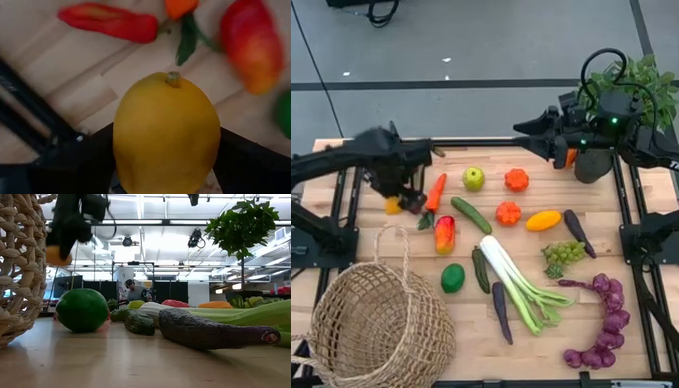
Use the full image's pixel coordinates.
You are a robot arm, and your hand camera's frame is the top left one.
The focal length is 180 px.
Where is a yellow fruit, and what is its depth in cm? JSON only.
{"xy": [164, 135], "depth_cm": 7.6}
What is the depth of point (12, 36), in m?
0.243
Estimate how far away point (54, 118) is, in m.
0.286
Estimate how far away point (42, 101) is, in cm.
27.8
